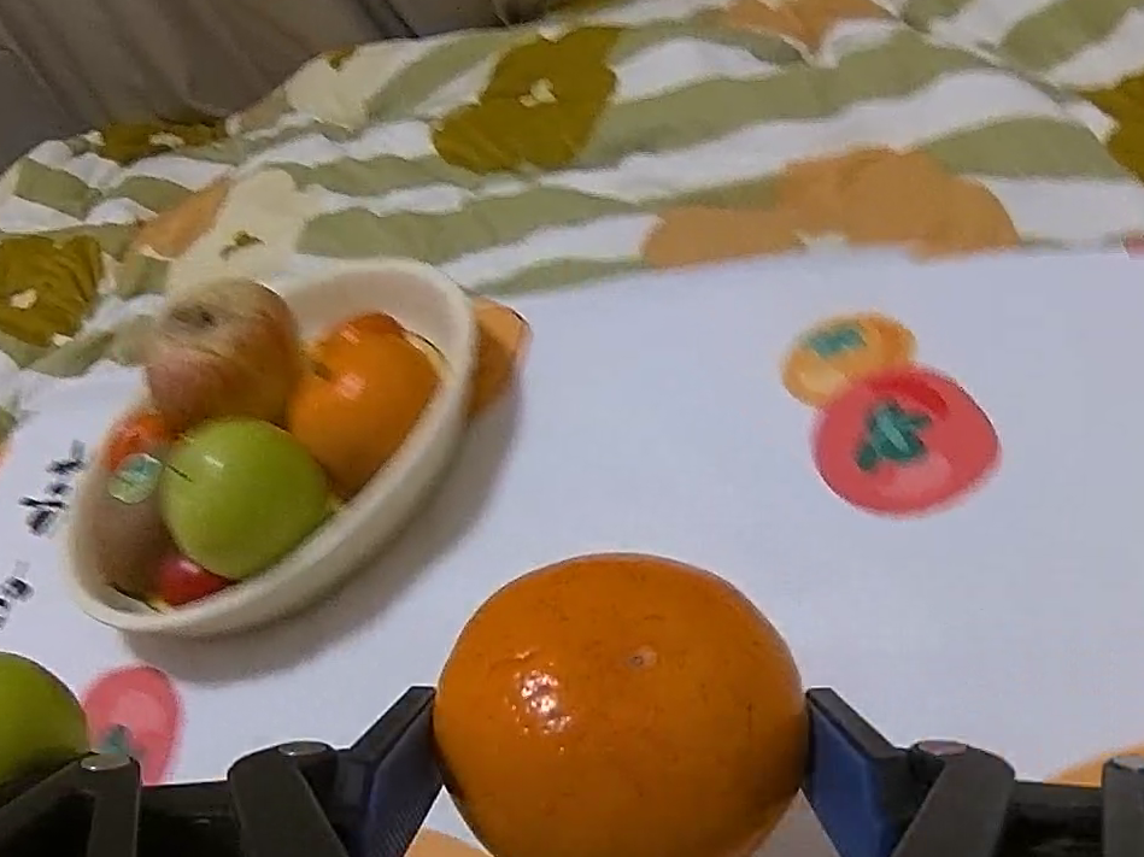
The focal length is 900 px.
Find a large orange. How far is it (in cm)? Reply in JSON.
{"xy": [622, 710], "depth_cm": 11.3}
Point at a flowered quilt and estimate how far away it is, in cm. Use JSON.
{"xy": [991, 80], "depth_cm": 65.0}
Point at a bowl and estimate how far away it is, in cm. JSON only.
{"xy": [408, 292], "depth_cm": 37.0}
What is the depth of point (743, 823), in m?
0.115
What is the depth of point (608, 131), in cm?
82.1
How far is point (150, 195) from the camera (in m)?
1.211
